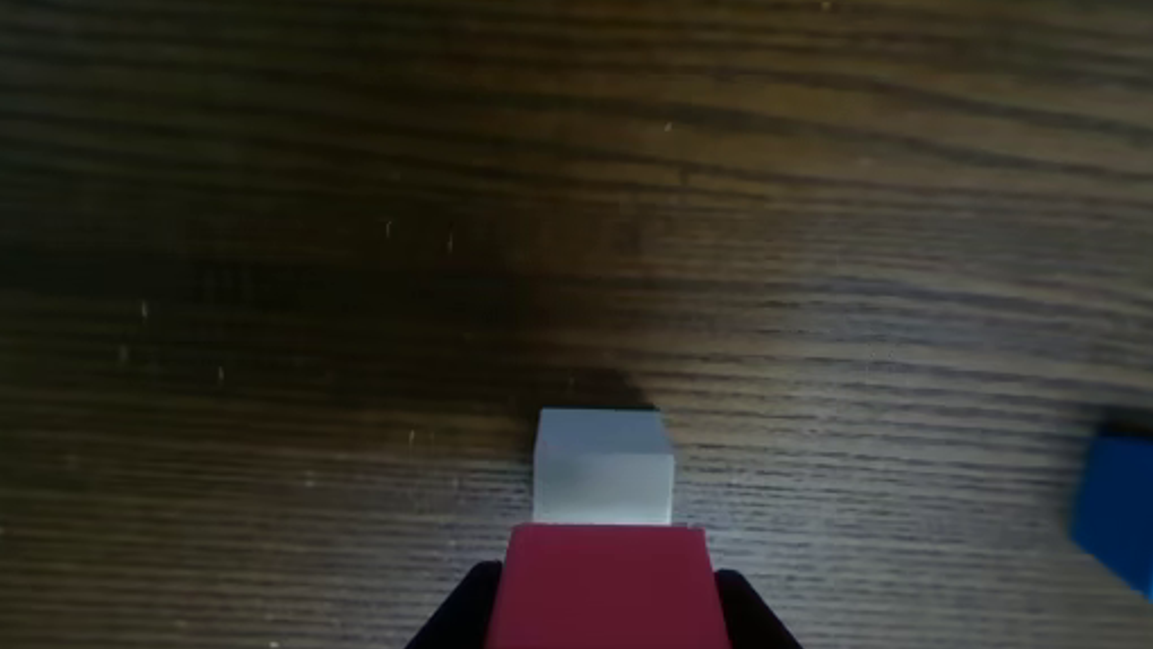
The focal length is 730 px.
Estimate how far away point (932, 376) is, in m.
0.16
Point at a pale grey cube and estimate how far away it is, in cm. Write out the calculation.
Position in the image: (602, 446)
Endpoints: (534, 465), (674, 468)
Apparent size = √((674 - 534)² + (468 - 465)²) = 140 px
Actual size ≈ 2.5 cm
Distance = focal length · actual size / apparent size = 730 · 2.5 / 140 = 13.0 cm
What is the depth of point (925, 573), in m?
0.17
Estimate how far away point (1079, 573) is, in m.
0.17
